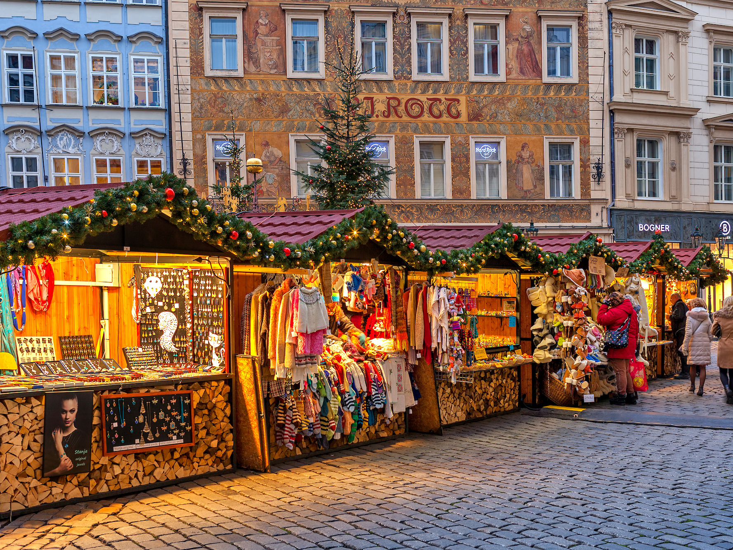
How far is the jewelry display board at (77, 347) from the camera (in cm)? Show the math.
Endpoints: (60, 348), (94, 346)
Physical span ≈ 33.7 cm
Apparent span = sqrt((94 - 60)^2 + (348 - 346)^2) = 34 px
Focal length ≈ 830 px
Distance = focal length * physical span / apparent span = 830 * 33.7 / 34 = 822.7 cm
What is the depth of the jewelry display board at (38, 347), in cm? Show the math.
Endpoints: (17, 349), (54, 347)
Physical span ≈ 35.1 cm
Apparent span = sqrt((54 - 17)^2 + (349 - 347)^2) = 37 px
Distance = focal length * physical span / apparent span = 830 * 35.1 / 37 = 787.4 cm
